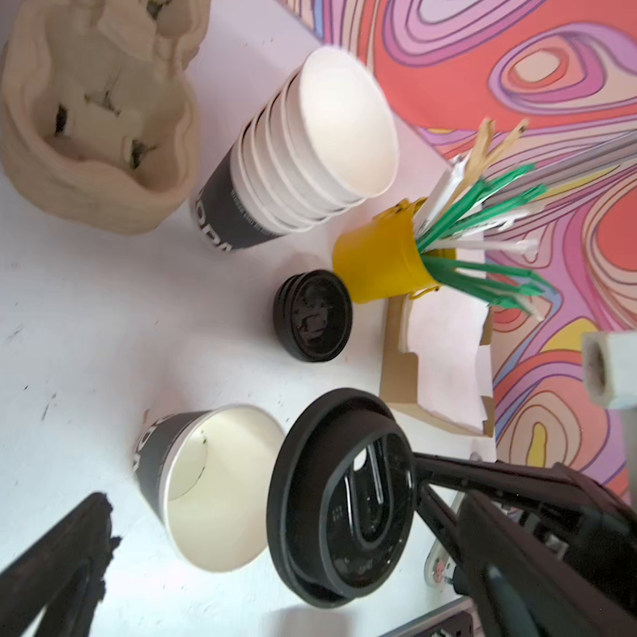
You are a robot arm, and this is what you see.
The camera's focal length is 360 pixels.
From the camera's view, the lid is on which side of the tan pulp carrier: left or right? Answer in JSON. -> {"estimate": "right"}
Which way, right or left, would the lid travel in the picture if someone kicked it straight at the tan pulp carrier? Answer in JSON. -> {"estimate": "left"}
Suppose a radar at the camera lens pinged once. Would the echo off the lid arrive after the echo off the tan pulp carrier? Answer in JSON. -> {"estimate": "no"}
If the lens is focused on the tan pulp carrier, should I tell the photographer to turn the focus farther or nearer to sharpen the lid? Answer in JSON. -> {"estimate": "nearer"}
